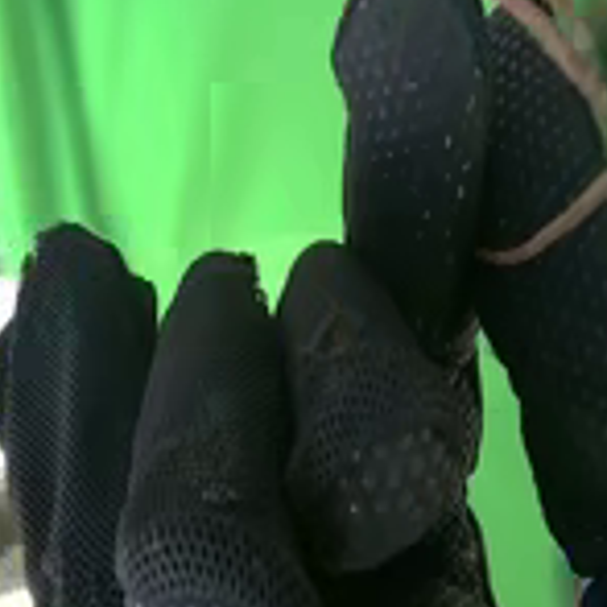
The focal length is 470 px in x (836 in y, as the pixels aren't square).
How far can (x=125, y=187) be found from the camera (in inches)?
47.86

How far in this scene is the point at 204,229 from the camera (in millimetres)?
1220

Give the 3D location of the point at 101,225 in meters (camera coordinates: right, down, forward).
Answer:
(-0.544, -0.118, 1.220)

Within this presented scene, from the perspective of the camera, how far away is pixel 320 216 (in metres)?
1.22

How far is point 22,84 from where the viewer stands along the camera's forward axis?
1.17 meters

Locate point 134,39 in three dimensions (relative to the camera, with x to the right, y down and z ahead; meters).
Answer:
(-0.444, -0.389, 1.185)

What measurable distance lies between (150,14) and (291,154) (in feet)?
1.37

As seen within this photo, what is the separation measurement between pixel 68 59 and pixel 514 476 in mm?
1316

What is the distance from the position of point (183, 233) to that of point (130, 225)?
0.15 m

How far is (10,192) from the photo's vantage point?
1187mm

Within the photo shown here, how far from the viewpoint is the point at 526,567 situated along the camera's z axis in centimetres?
125.8

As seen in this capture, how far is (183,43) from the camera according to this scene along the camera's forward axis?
1183 millimetres

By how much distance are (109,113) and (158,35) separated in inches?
6.98

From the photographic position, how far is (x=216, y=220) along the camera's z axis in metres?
1.22

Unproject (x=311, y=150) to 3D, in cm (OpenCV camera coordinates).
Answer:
(1.9, -22.2, 120.3)

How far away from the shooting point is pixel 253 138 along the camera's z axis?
1200 millimetres
